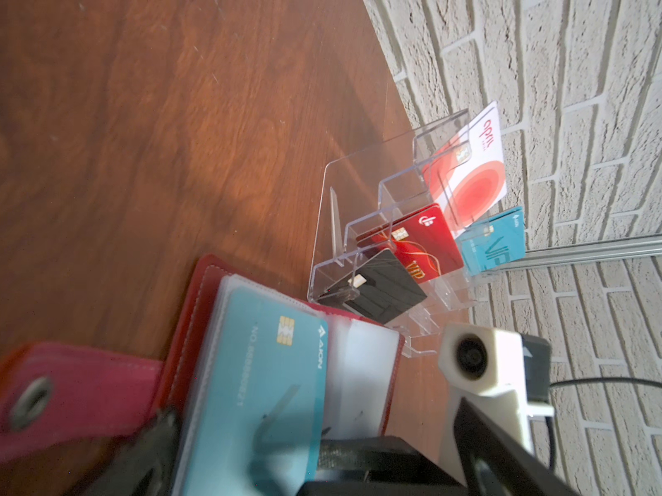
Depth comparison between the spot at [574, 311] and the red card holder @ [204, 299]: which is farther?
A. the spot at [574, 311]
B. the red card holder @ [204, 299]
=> A.
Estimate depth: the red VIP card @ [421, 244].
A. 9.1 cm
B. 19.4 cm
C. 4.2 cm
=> B.
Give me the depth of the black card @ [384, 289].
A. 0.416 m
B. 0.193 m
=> B.
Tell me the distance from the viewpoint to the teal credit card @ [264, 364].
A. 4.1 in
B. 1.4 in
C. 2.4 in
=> A.
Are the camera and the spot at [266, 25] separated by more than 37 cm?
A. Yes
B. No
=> B.
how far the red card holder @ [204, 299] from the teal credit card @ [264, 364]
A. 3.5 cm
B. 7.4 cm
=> A.
